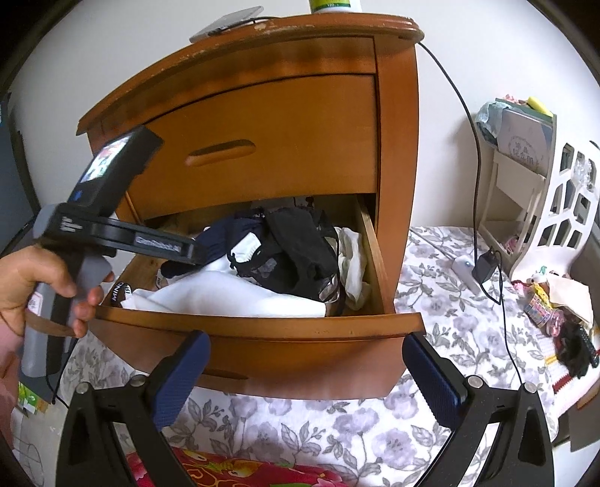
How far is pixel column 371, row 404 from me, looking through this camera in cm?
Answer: 31.9 cm
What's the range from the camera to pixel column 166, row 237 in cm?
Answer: 15.3 cm
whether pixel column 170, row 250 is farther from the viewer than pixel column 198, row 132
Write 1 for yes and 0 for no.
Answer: 0
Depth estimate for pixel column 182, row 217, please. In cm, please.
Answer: 42.3 cm
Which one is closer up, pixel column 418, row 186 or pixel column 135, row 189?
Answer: pixel column 135, row 189
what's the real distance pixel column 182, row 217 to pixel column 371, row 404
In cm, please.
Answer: 50.0 cm
